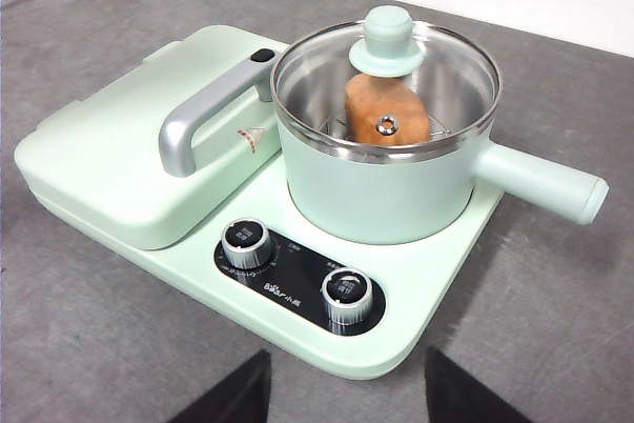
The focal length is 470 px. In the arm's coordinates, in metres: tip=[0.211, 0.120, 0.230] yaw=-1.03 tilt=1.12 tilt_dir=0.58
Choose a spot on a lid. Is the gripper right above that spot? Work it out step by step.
Lid: pixel (389, 47)
Where the gripper would land: below the image
Error right in the image ≈ 0.024 m
Error up in the image ≈ 0.235 m
Image right, in the arm's axes = (cos(yaw), sin(yaw)) = (cos(-1.03), sin(-1.03)) = (0.515, -0.857)
Image up, in the arm's axes = (-sin(yaw), cos(yaw)) = (0.857, 0.515)
Move = error right · image right + error up · image up = 0.024 · (0.515, -0.857) + 0.235 · (0.857, 0.515) = (0.214, 0.100) m
Goal = tip + move = (0.211, 0.120) + (0.214, 0.100) = (0.425, 0.220) m
Distance to move = √(0.214² + 0.100²) = 0.236 m
Lined up (within 0.02 m)? 0.236 ≥ 0.02, so no
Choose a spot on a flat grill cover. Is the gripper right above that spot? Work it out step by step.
Flat grill cover: pixel (110, 158)
Where the gripper would land: below the image
Error right in the image ≈ -0.190 m
Error up in the image ≈ 0.241 m
Image right, in the arm's axes = (cos(yaw), sin(yaw)) = (cos(-1.03), sin(-1.03)) = (0.515, -0.857)
Image up, in the arm's axes = (-sin(yaw), cos(yaw)) = (0.857, 0.515)
Move = error right · image right + error up · image up = -0.190 · (0.515, -0.857) + 0.241 · (0.857, 0.515) = (0.109, 0.287) m
Goal = tip + move = (0.211, 0.120) + (0.109, 0.287) = (0.320, 0.407) m
Distance to move = √(0.109² + 0.287²) = 0.307 m
Lined up (within 0.02 m)? 0.307 ≥ 0.02, so no
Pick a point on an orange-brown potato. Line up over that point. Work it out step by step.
Orange-brown potato: pixel (385, 112)
Where the gripper would land: below the image
Error right in the image ≈ 0.022 m
Error up in the image ≈ 0.226 m
Image right, in the arm's axes = (cos(yaw), sin(yaw)) = (cos(-1.03), sin(-1.03)) = (0.515, -0.857)
Image up, in the arm's axes = (-sin(yaw), cos(yaw)) = (0.857, 0.515)
Move = error right · image right + error up · image up = 0.022 · (0.515, -0.857) + 0.226 · (0.857, 0.515) = (0.205, 0.098) m
Goal = tip + move = (0.211, 0.120) + (0.205, 0.098) = (0.416, 0.218) m
Distance to move = √(0.205² + 0.098²) = 0.227 m
Lined up before the move (within 0.02 m)? 0.227 ≥ 0.02, so no
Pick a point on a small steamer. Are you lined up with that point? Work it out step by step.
Small steamer: pixel (385, 178)
Where the gripper would land: below the image
Error right in the image ≈ 0.019 m
Error up in the image ≈ 0.175 m
Image right, in the arm's axes = (cos(yaw), sin(yaw)) = (cos(-1.03), sin(-1.03)) = (0.515, -0.857)
Image up, in the arm's axes = (-sin(yaw), cos(yaw)) = (0.857, 0.515)
Move = error right · image right + error up · image up = 0.019 · (0.515, -0.857) + 0.175 · (0.857, 0.515) = (0.160, 0.074) m
Goal = tip + move = (0.211, 0.120) + (0.160, 0.074) = (0.371, 0.194) m
Distance to move = √(0.160² + 0.074²) = 0.176 m
Lined up (within 0.02 m)? 0.176 ≥ 0.02, so no
